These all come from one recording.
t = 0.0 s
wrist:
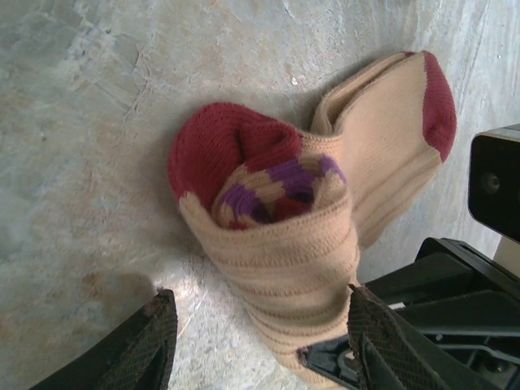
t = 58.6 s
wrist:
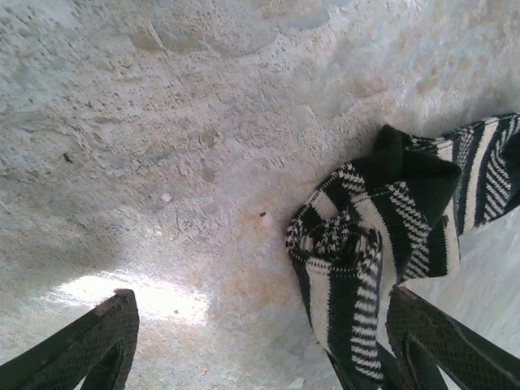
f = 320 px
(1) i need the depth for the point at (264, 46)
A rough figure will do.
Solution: ~4 inches
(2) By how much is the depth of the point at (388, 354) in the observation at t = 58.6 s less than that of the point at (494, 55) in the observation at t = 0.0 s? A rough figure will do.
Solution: 7 inches
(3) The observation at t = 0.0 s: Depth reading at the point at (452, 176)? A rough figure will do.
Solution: ~11 inches
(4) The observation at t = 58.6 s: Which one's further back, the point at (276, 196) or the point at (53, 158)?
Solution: the point at (276, 196)
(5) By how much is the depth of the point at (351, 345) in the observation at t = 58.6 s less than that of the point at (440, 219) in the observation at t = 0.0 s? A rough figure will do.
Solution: 5 inches
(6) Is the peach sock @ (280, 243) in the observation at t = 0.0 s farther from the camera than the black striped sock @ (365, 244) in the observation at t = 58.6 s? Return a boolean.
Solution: false
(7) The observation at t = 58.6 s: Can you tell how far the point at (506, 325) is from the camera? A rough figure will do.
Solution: ~14 inches
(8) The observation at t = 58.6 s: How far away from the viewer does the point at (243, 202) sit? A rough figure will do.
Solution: ~5 inches
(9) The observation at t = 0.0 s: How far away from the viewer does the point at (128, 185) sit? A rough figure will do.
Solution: ~4 inches
